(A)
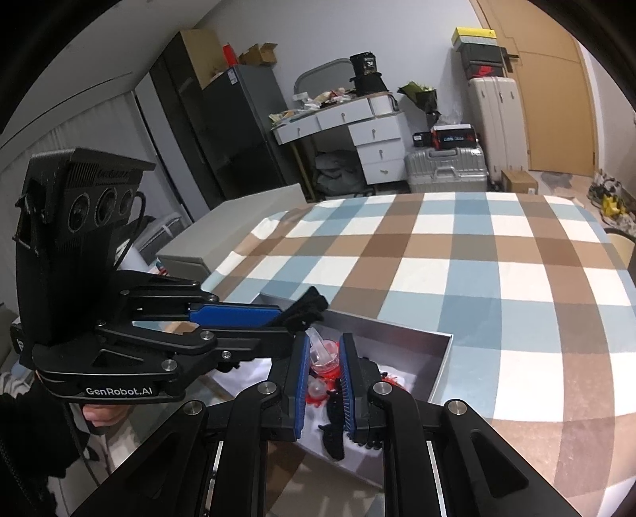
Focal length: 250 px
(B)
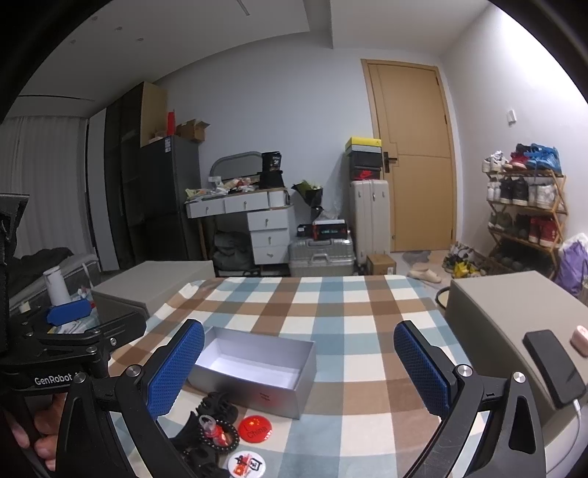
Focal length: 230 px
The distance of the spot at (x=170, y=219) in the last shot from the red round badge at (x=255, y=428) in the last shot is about 214.7 cm.
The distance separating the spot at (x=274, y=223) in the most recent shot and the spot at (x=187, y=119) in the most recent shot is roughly 174.3 cm.
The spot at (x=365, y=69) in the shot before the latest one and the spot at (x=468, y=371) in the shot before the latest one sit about 169.6 cm from each other.
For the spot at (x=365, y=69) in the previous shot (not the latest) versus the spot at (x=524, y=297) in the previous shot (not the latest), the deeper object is the spot at (x=365, y=69) in the previous shot (not the latest).
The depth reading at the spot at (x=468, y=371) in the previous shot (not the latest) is 16.2 cm.
